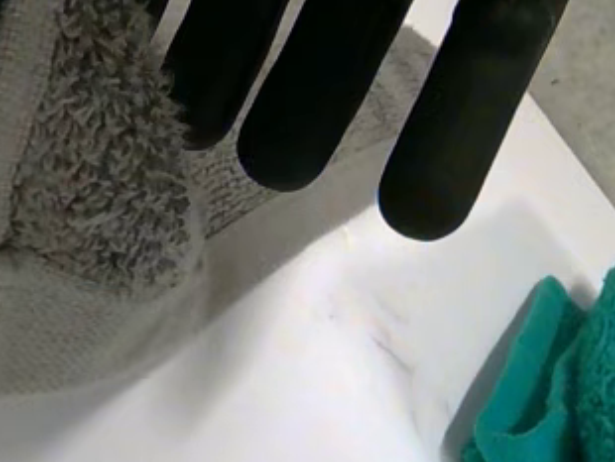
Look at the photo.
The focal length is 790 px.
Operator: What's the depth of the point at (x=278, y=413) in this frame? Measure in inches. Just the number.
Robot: 7.5
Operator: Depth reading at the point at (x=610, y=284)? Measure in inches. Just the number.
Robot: 12.6
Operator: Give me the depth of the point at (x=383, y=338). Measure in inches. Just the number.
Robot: 9.5
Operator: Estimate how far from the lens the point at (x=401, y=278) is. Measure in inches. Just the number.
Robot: 10.7
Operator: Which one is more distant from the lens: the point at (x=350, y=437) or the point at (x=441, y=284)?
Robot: point at (x=441, y=284)
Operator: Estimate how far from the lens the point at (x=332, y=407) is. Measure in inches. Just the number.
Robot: 8.1
